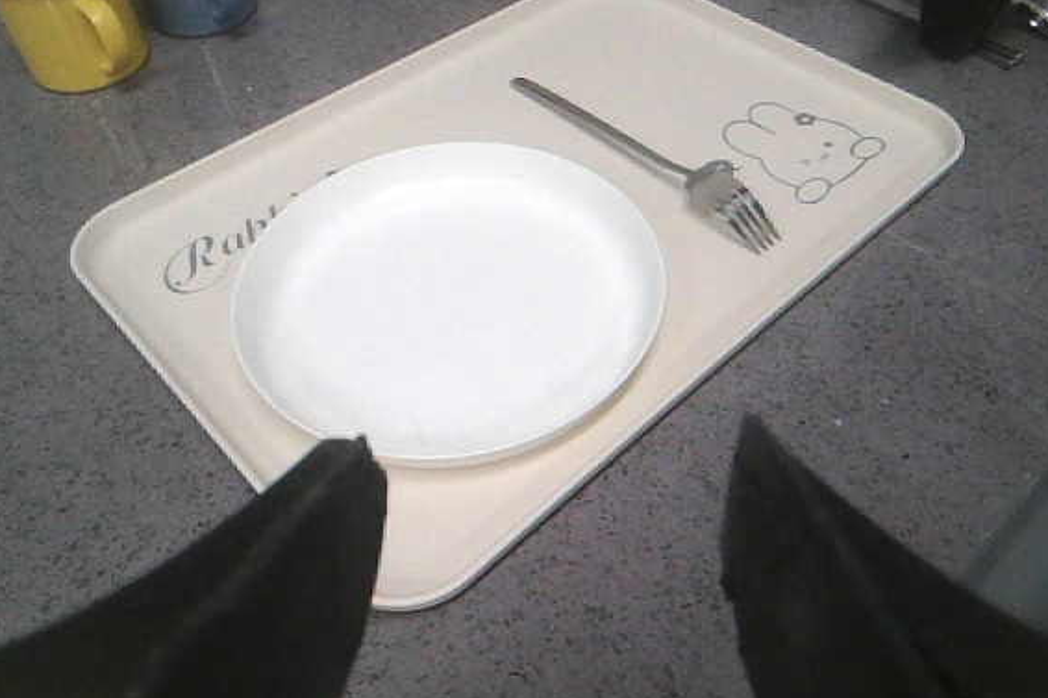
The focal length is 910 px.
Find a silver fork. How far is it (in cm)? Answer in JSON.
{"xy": [721, 197], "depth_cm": 43.2}
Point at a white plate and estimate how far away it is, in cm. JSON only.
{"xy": [452, 299], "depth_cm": 40.4}
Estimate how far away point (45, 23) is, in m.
0.490
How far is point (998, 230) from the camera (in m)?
0.430
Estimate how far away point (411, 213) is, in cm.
44.3
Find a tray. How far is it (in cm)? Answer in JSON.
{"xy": [835, 147], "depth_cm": 47.3}
